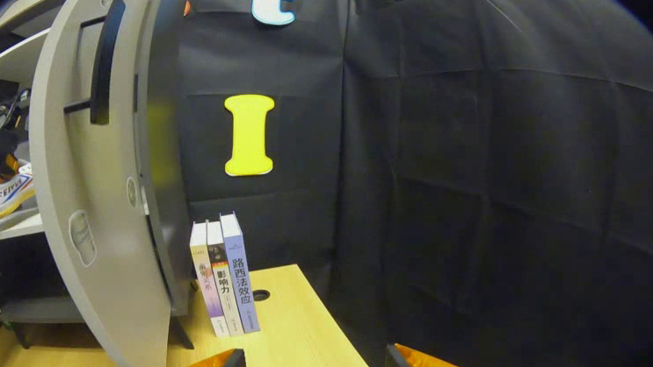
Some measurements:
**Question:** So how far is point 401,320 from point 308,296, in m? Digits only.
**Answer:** 0.386

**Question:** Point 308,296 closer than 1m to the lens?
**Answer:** yes

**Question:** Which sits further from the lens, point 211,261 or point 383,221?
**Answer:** point 383,221

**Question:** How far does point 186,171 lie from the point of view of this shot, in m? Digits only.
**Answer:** 0.718

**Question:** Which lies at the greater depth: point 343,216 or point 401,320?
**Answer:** point 343,216

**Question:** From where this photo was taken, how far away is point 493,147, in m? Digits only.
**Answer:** 0.566

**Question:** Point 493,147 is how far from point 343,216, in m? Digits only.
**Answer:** 0.600

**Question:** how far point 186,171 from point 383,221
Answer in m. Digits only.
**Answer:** 0.615

